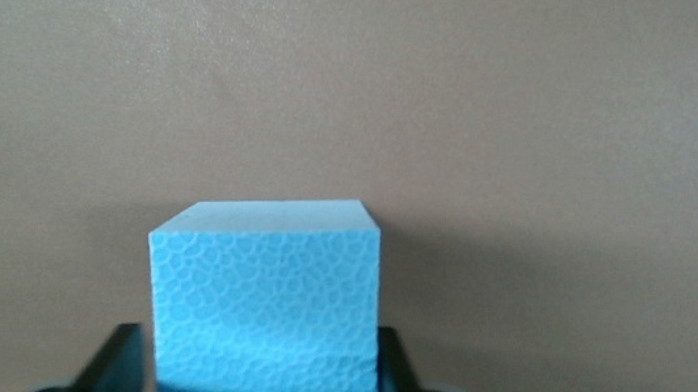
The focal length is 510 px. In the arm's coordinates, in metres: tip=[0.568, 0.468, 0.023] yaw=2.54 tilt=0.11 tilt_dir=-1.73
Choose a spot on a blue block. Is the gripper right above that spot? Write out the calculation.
Blue block: at (266, 324)
Going straight down, the gripper lands at: (261, 346)
Error right in the image ≈ 0.006 m
Error up in the image ≈ 0.018 m
Image right, in the arm's axes = (cos(yaw), sin(yaw)) = (cos(2.54), sin(2.54)) = (-0.824, 0.566)
Image up, in the arm's axes = (-sin(yaw), cos(yaw)) = (-0.566, -0.824)
Move = error right × image right + error up × image up = 0.006 × (-0.824, 0.566) + 0.018 × (-0.566, -0.824) = (-0.015, -0.011) m
Target = tip + move = (0.568, 0.468) + (-0.015, -0.011) = (0.553, 0.457) m
Length of the move = √((-0.015)² + (-0.011)²) = 0.019 m
Lined up (within 0.02 m)? 0.019 < 0.02, so yes
